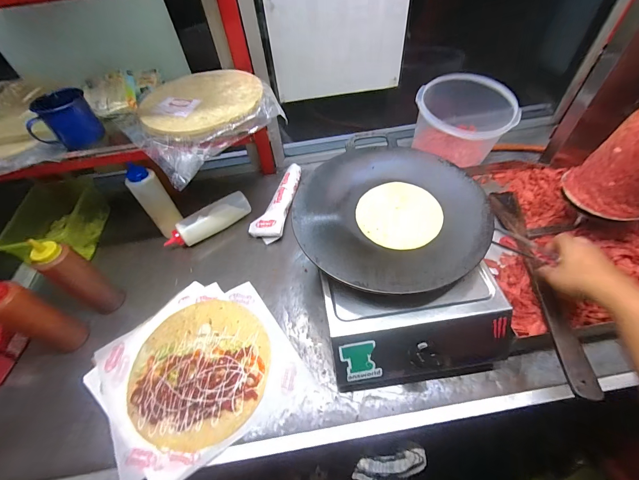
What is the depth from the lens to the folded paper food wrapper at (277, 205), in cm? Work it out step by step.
Edges: (300, 166), (252, 237)
Physical size across the line of sight ≈ 22.0 cm
Size in pixels = sqrt((300 - 252)^2 + (237 - 166)^2) = 86 px
Focal length ≈ 300 px
Depth = focal length * physical size / size in pixels = 300 * 22.0 / 86 = 76.7 cm
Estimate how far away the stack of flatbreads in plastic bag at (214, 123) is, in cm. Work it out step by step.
Edges: (145, 153), (257, 77)
Physical size across the line of sight ≈ 24.7 cm
Size in pixels = sqrt((257 - 145)^2 + (153 - 77)^2) = 135 px
Depth = focal length * physical size / size in pixels = 300 * 24.7 / 135 = 54.9 cm
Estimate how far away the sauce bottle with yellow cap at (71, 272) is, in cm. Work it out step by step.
Edges: (29, 240), (120, 306)
Physical size across the line of sight ≈ 20.9 cm
Size in pixels = sqrt((120 - 29)^2 + (306 - 240)^2) = 112 px
Depth = focal length * physical size / size in pixels = 300 * 20.9 / 112 = 56.0 cm
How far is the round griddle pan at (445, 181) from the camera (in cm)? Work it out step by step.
Edges: (290, 218), (493, 218)
Physical size across the line of sight ≈ 36.3 cm
Size in pixels = 493 - 290 = 203 px
Depth = focal length * physical size / size in pixels = 300 * 36.3 / 203 = 53.6 cm
